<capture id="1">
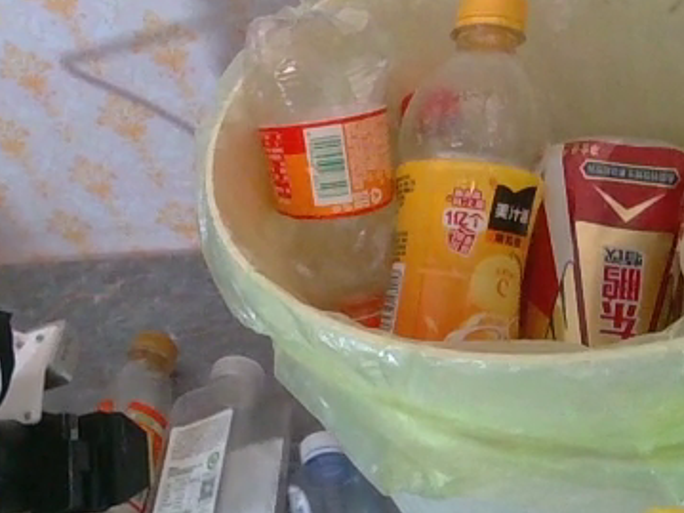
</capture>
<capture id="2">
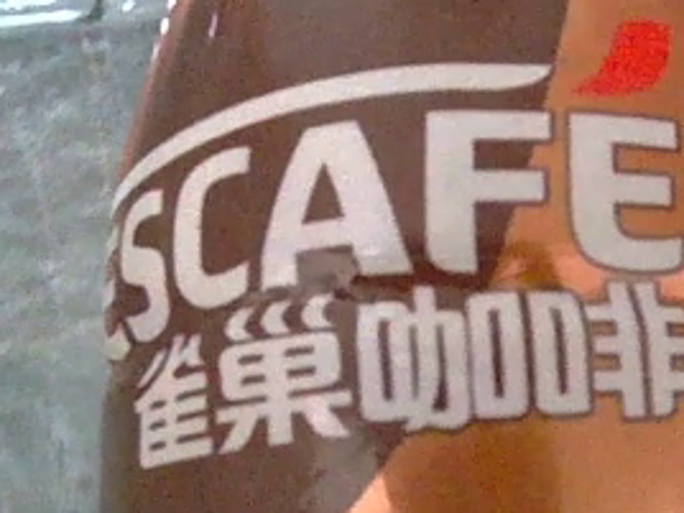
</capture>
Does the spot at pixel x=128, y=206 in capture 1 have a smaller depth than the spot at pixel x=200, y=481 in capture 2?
No

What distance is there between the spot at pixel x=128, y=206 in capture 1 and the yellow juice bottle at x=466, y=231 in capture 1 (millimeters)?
Approx. 485 millimeters

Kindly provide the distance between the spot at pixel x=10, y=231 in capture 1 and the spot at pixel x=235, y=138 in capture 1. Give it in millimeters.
Approx. 576 millimeters

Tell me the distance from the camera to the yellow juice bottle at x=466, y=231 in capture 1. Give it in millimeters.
Approx. 310 millimeters

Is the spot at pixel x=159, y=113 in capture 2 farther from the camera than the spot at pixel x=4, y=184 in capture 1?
No

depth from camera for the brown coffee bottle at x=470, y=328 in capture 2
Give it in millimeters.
Approx. 62 millimeters

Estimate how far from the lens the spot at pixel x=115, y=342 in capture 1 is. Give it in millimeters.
Approx. 676 millimeters

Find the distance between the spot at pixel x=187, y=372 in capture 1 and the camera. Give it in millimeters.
Approx. 625 millimeters

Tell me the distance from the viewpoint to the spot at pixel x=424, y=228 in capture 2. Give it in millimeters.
Approx. 64 millimeters

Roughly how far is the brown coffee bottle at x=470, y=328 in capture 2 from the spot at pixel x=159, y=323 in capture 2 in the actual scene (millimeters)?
Approx. 22 millimeters

